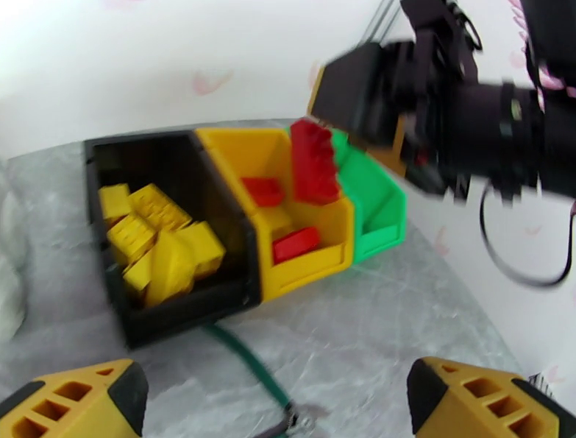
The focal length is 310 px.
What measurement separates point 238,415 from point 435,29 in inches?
12.18

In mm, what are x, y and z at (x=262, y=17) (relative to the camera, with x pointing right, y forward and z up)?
(-34, 374, 293)

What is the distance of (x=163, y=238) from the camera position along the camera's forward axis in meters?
0.225

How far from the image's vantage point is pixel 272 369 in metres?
0.246

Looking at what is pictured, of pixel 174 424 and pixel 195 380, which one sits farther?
pixel 195 380

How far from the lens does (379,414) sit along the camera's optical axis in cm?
24.7

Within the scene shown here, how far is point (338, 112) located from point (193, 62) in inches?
12.23

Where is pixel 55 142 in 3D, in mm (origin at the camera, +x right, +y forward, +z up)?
(-299, 301, 102)

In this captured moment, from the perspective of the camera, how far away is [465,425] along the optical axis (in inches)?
2.10

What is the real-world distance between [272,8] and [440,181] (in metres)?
0.372

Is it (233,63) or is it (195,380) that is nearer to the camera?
(195,380)

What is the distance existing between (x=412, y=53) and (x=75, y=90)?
35.7 centimetres

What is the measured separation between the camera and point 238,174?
0.379 m

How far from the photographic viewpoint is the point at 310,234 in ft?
1.074

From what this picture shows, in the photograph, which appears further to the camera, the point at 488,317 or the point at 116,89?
the point at 488,317

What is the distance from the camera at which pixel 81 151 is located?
1.043 feet

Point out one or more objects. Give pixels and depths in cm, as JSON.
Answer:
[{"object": "yellow bin", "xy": [302, 269], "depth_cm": 28.4}]

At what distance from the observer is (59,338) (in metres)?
0.180
